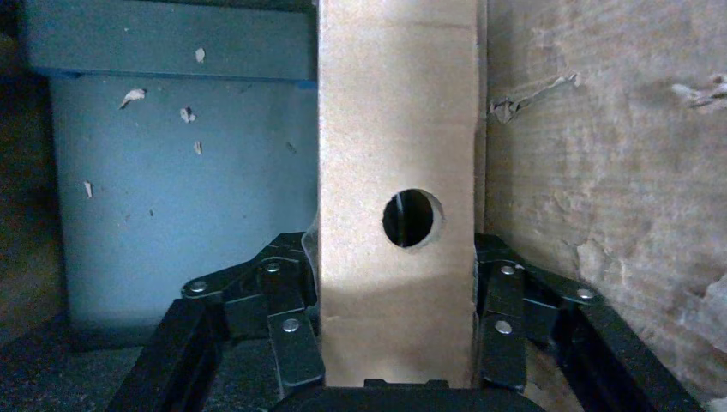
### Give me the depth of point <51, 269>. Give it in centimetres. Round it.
Point <51, 269> sits about 24 cm away.

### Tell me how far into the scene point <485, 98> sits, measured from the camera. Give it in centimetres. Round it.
About 15 cm from the camera.

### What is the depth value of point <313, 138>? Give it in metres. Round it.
It's 0.26 m away.

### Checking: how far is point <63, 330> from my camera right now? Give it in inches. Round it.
10 in, roughly.

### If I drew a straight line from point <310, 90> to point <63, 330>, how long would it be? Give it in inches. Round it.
They're about 9 in apart.

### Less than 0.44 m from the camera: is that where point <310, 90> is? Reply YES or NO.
YES

